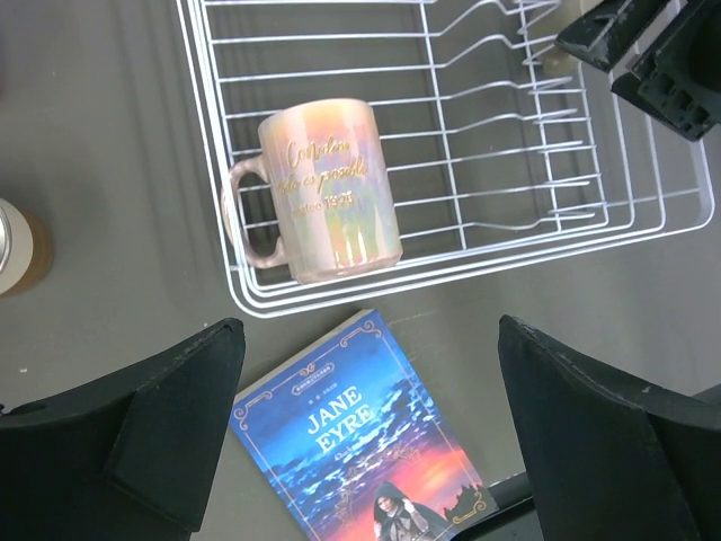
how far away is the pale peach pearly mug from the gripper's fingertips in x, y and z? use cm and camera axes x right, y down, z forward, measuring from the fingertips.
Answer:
[-3.0, -8.9, 13.6]
